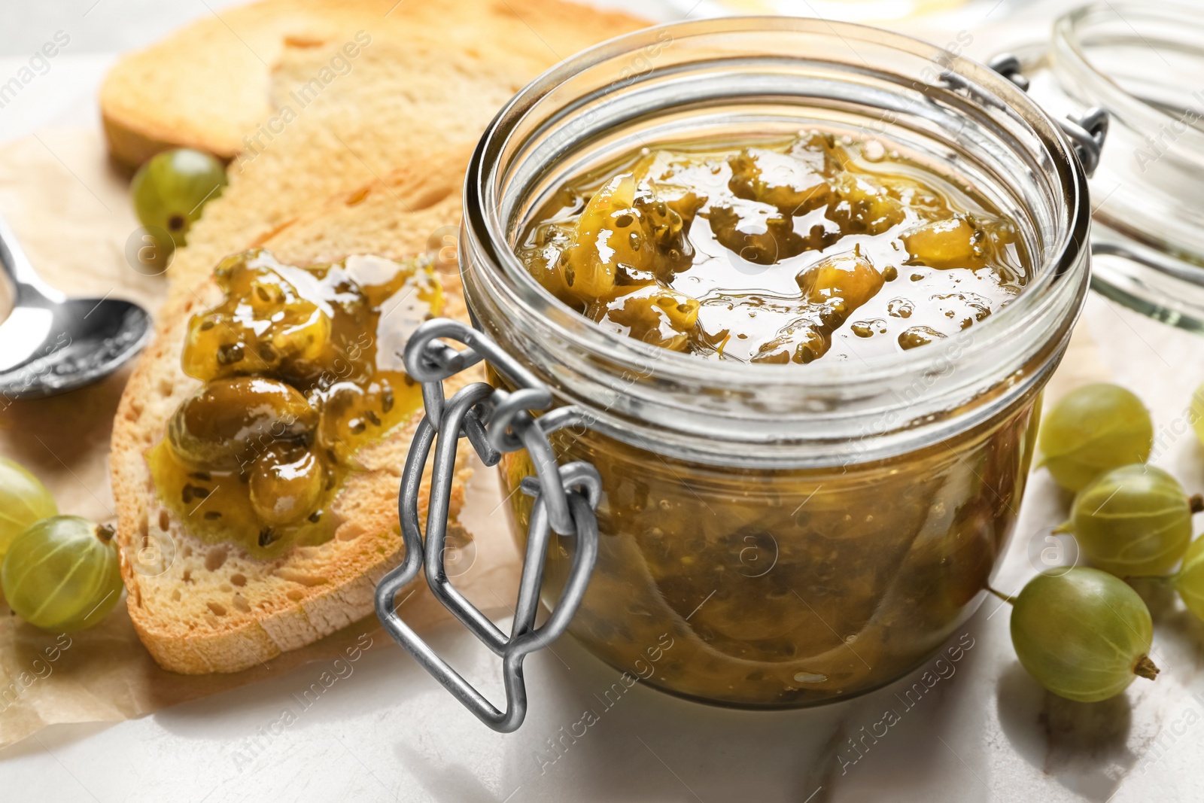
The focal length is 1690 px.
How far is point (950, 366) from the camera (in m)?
0.222
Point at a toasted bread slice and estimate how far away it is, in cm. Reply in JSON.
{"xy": [301, 580], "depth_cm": 28.7}
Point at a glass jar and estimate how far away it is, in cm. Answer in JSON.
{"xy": [782, 451], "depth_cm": 22.4}
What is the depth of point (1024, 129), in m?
0.259
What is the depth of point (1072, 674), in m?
0.258
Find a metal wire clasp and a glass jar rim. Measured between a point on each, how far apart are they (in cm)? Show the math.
Metal wire clasp: at (549, 506), depth ≈ 22.4 cm
Glass jar rim: at (794, 378), depth ≈ 21.8 cm
Gap in the image plane ≈ 3.6 cm
Depth gap = 22.4 − 21.8 = 0.6 cm
Straight-line distance = √(gap in the image plane² + depth gap²) = √(3.6² + 0.6²) = 3.6 cm
